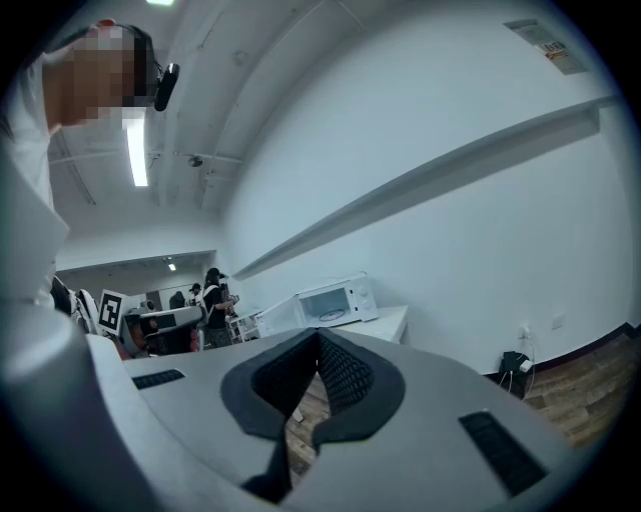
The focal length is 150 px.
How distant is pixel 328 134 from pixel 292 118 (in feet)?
1.97

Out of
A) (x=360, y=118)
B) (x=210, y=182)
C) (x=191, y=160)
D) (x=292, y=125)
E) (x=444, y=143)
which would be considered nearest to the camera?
(x=444, y=143)

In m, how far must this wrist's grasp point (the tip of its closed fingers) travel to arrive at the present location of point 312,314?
1.02

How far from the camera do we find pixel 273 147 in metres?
1.45

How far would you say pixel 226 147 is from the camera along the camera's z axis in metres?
1.70

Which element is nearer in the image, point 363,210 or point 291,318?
point 291,318

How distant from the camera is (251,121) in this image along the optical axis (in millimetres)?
1454

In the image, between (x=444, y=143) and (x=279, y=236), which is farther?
(x=279, y=236)

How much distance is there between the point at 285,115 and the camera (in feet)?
4.14

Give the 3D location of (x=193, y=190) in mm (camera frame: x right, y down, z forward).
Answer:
(-2614, -1323, 2458)

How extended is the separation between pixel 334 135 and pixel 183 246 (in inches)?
132.55

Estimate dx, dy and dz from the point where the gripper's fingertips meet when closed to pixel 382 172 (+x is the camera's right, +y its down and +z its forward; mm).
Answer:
(367, -526, 668)

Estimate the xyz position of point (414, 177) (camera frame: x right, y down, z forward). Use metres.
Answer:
(0.568, -0.462, 0.766)

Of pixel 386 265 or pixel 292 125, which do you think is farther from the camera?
pixel 292 125

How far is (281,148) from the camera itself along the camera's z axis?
135.4cm

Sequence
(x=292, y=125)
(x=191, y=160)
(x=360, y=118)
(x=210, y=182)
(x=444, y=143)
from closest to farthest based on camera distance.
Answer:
(x=444, y=143) → (x=360, y=118) → (x=292, y=125) → (x=191, y=160) → (x=210, y=182)

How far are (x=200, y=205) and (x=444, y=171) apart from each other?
4.06 m

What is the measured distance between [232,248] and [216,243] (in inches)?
29.49

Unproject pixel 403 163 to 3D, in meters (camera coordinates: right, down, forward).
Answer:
(0.454, -0.495, 0.689)

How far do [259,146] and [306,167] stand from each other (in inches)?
42.78

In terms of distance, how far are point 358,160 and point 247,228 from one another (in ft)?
5.81

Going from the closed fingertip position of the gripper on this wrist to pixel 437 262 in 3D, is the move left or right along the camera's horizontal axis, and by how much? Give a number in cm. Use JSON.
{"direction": "right", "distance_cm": 70.5}

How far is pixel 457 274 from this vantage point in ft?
2.27

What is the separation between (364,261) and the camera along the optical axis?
3.619 ft

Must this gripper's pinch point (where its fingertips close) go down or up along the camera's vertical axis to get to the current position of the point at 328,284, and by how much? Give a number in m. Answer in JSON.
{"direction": "down", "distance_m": 0.128}

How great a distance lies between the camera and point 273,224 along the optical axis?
1565 millimetres

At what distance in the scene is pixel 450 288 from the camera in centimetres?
72.2
